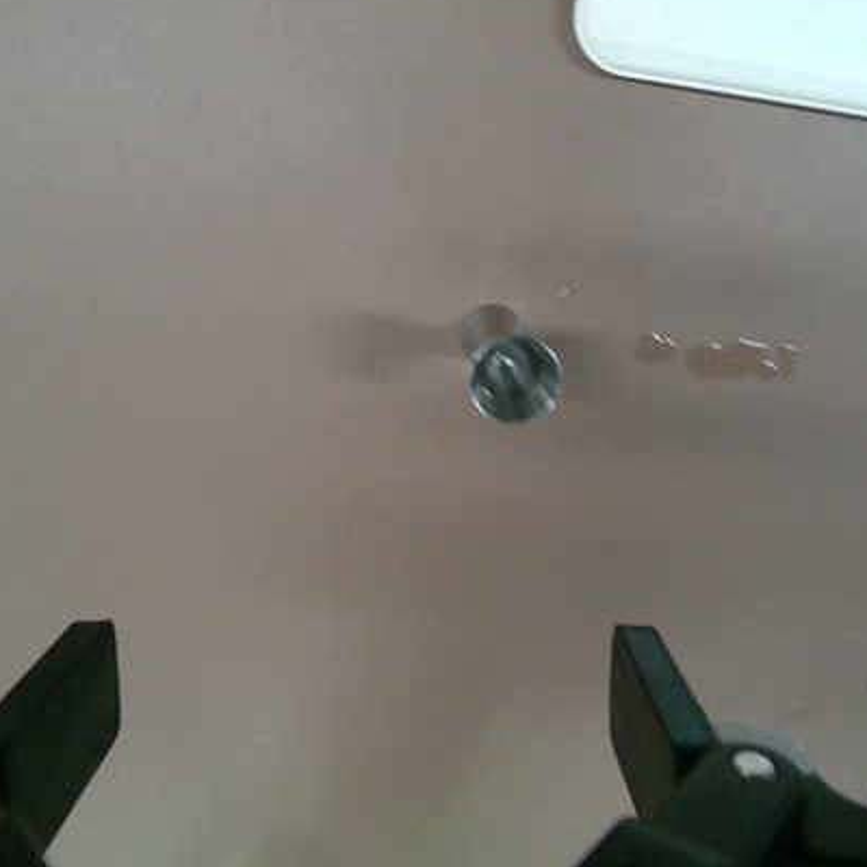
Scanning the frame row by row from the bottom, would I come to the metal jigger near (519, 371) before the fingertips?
No.
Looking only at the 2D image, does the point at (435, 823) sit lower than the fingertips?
Yes.
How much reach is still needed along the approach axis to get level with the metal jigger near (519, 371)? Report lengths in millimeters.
About 281 mm.
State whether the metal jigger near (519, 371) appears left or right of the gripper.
Right, I think.
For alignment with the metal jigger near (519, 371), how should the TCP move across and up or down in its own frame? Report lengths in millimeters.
You'd move 63 mm to the right and 31 mm up.
